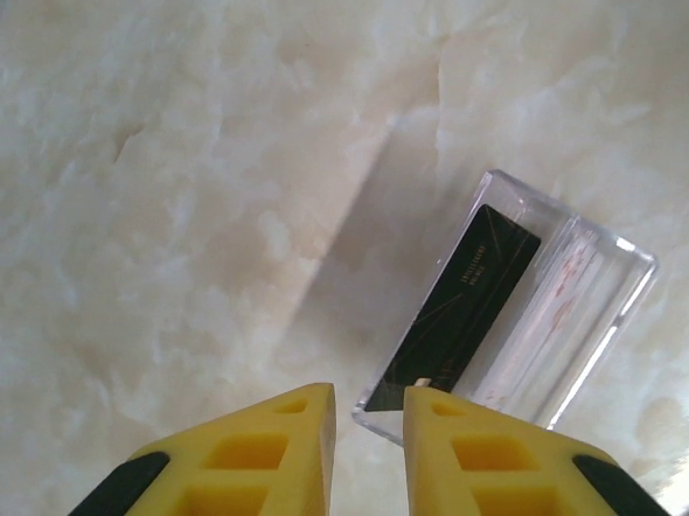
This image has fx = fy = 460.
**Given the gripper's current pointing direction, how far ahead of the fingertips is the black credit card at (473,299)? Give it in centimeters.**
8.0 centimeters

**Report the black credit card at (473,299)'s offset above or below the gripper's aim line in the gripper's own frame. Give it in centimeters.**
2.6 centimeters down

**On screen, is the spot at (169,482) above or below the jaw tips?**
below

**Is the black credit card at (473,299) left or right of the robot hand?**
right

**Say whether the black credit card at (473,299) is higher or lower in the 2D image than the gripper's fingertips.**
higher

